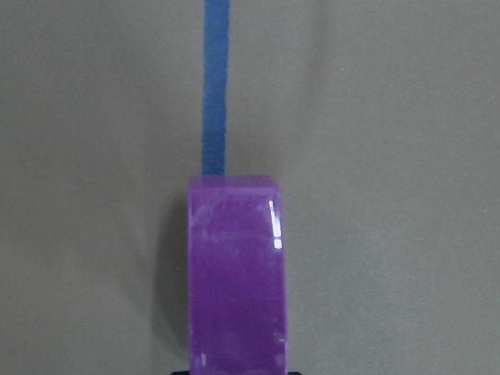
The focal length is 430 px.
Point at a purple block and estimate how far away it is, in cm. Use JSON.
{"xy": [237, 291], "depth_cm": 13.6}
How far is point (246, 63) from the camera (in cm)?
16.3
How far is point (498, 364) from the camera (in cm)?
18.1
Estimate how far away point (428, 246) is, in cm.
17.4
